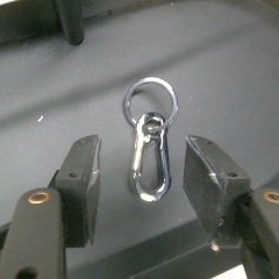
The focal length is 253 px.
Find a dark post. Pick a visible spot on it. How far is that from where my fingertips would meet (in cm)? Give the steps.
Where the fingertips would meet: at (140, 156), depth ≈ 11.4 cm
Dark post: at (71, 23), depth ≈ 13.3 cm
Ahead = object depth − fingertip depth = 13.3 − 11.4 = 1.9 cm
Right of the fingertips ≈ -3.5 cm
Down from the fingertips ≈ -6.9 cm
Distance = √(ahead² + right² + down²) = √(1.9² + (-3.5)² + (-6.9)²) = 8.0 cm
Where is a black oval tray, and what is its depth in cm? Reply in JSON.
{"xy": [249, 70], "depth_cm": 15.8}
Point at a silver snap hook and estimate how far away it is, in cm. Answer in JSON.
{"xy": [149, 171], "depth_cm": 14.6}
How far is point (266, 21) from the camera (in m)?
0.163
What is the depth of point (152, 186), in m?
0.145
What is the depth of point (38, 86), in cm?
14.5
